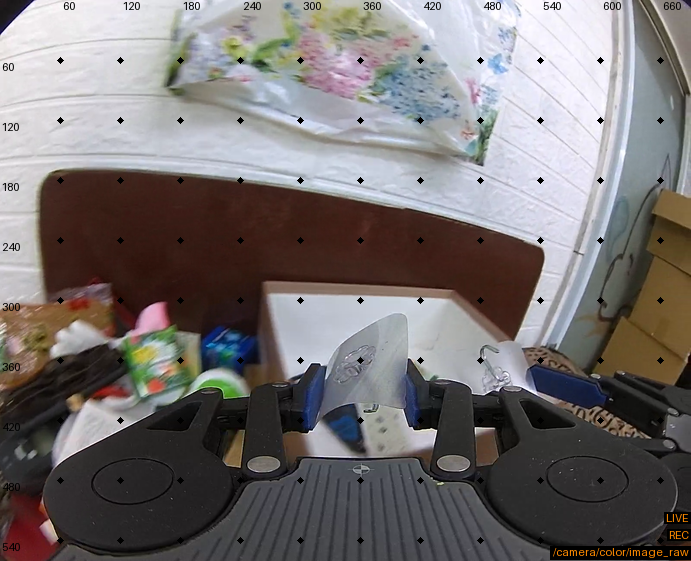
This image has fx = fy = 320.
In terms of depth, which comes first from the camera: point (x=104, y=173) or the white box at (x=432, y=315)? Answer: point (x=104, y=173)
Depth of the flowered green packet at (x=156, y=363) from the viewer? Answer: approximately 26.0 centimetres
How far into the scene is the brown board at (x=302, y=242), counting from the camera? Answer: approximately 39.8 centimetres
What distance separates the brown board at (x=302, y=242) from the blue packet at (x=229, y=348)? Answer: approximately 15.9 centimetres
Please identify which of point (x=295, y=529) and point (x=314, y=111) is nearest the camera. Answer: point (x=295, y=529)
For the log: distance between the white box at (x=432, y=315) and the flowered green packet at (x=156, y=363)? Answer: approximately 40.5 centimetres
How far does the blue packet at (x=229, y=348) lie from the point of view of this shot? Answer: approximately 36.1 centimetres
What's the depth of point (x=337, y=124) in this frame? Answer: approximately 35.0 centimetres
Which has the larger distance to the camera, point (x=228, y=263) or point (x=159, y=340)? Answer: point (x=228, y=263)
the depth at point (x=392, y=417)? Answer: approximately 37.4 centimetres
